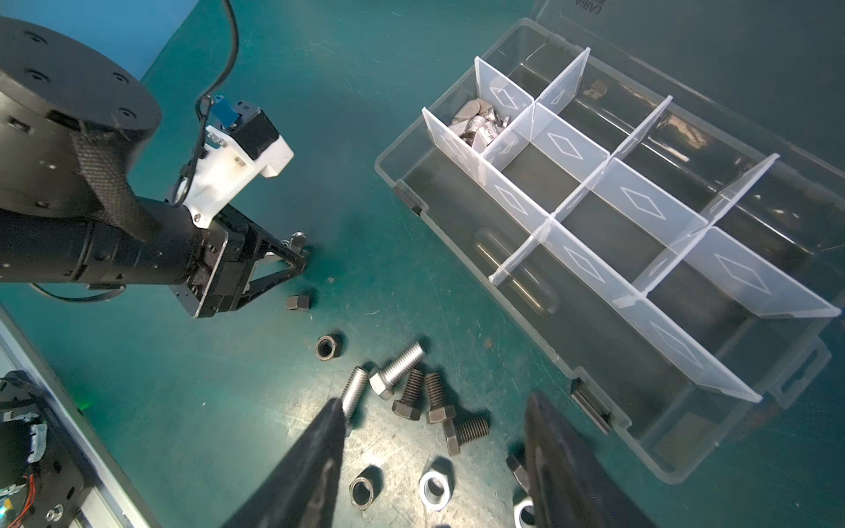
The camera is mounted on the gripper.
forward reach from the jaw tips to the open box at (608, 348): 11.7 centimeters
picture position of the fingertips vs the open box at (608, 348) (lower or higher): lower
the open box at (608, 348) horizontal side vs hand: right
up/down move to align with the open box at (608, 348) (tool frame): 7.9 centimeters down
